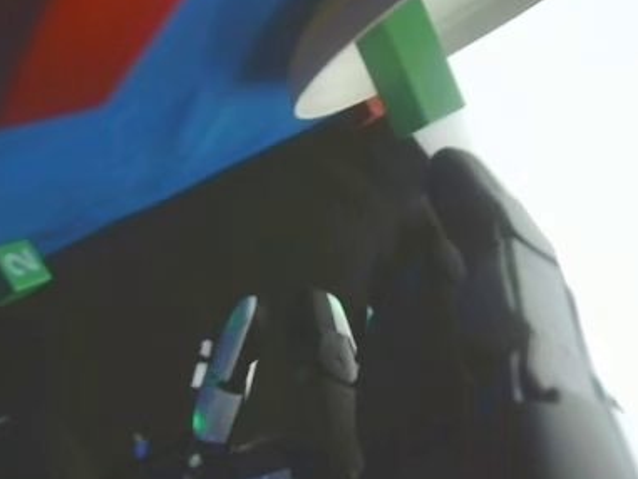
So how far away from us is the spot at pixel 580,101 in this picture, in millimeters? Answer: 434 mm
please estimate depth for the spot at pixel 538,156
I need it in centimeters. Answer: 49.1 cm
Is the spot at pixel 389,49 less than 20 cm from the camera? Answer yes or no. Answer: No
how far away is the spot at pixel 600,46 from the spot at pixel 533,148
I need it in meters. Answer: 0.109 m
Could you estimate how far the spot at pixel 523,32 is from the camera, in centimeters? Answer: 44.0 cm
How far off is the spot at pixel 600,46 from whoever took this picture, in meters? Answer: 0.400 m
